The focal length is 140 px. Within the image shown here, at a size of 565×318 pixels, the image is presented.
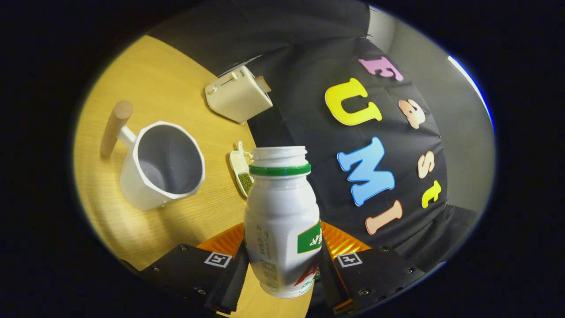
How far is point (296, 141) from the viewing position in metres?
0.680

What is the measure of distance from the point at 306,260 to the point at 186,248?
0.086 meters

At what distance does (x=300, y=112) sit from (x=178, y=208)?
66.8 cm

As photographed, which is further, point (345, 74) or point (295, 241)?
point (345, 74)

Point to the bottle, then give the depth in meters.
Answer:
[282, 221], 0.079 meters

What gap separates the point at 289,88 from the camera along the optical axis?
66.2 centimetres

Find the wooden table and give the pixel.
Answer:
(163,102)

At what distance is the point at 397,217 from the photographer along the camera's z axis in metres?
0.604

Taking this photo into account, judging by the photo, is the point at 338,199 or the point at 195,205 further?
the point at 338,199

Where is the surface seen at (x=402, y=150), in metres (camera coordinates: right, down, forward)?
(0.629, -0.089, 0.583)

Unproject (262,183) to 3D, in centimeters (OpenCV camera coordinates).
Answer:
(-1.4, 1.3, 8.7)

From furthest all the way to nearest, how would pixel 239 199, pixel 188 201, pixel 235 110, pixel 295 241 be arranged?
pixel 235 110 > pixel 239 199 > pixel 188 201 > pixel 295 241

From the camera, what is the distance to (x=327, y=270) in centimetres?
6.8

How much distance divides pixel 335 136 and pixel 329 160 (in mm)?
136

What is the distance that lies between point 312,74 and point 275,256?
855 mm

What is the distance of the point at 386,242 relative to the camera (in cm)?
61.7

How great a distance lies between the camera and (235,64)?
601mm

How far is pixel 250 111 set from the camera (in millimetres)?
466

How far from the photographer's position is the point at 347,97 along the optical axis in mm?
617
